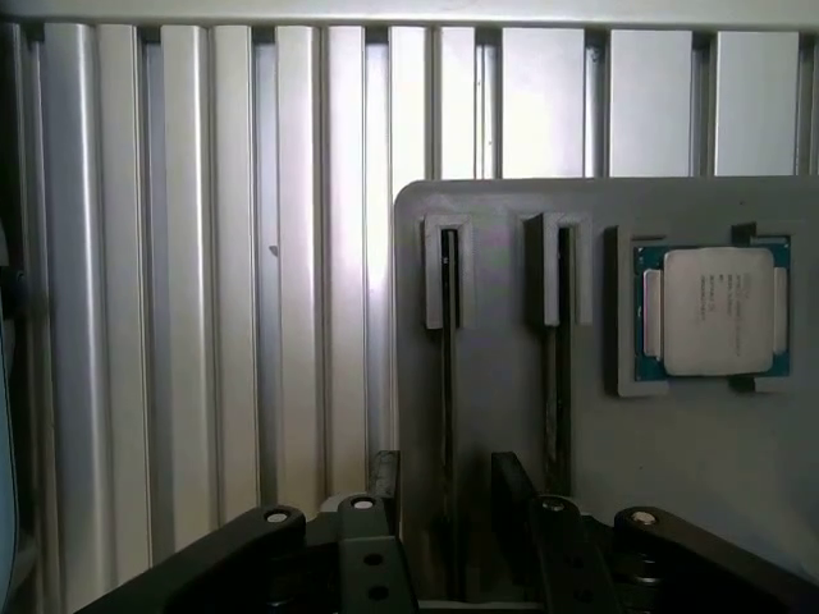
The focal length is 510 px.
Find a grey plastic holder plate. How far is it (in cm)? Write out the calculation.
Position in the image: (712, 453)
Endpoints: (606, 180), (612, 517)
Size in pixels = √((612 - 606)² + (517 - 180)²) = 337 px
Actual size ≈ 12.1 cm
Depth = focal length · actual size / size in pixels = 510 · 12.1 / 337 = 18.3 cm
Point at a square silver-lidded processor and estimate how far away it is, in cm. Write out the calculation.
Position in the image: (718, 288)
Endpoints: (718, 247), (718, 375)
Size in pixels = 375 - 247 = 128 px
Actual size ≈ 4.3 cm
Depth = focal length · actual size / size in pixels = 510 · 4.3 / 128 = 17.1 cm
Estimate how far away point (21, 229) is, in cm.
18.0
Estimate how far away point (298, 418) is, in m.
0.19
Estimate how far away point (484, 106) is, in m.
0.18
